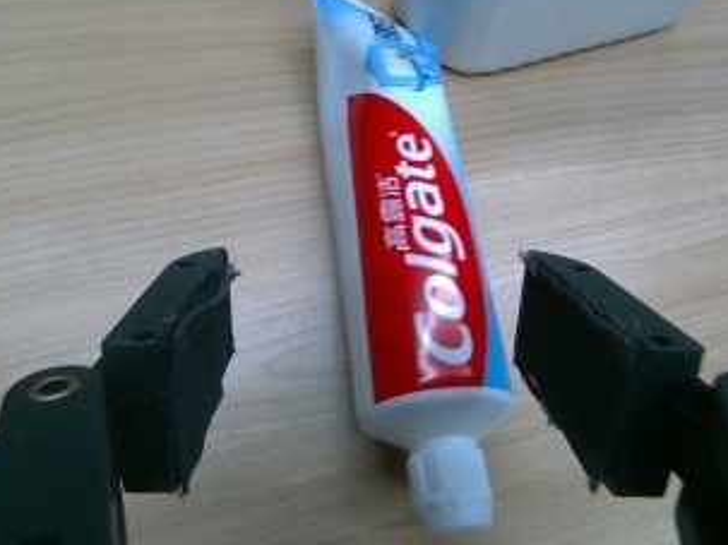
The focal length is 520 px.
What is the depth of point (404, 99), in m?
0.161
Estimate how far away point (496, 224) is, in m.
0.186
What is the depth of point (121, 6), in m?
0.240
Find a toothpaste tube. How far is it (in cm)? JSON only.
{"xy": [412, 267], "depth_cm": 12.9}
